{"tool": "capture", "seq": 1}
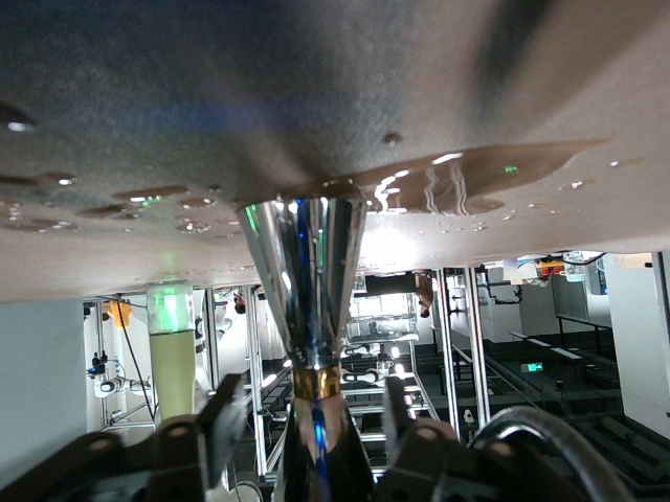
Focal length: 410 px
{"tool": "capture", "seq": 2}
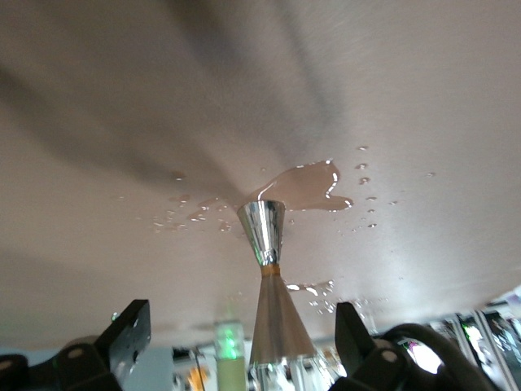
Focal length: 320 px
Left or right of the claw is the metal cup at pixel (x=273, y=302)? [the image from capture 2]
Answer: Right.
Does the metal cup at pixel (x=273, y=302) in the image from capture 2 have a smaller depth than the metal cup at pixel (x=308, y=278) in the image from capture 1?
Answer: No.
